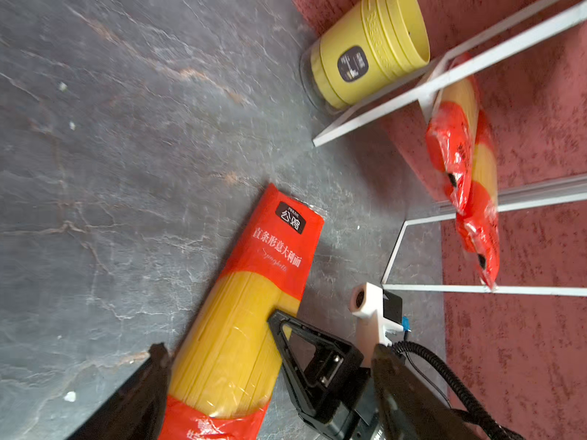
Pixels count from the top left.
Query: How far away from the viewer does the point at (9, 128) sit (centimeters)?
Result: 15.0 centimeters from the camera.
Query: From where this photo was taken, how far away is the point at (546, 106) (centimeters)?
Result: I'd estimate 54.7 centimeters.
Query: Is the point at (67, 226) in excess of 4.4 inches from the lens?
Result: Yep
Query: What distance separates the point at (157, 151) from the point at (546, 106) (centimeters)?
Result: That's roughly 72.8 centimeters.
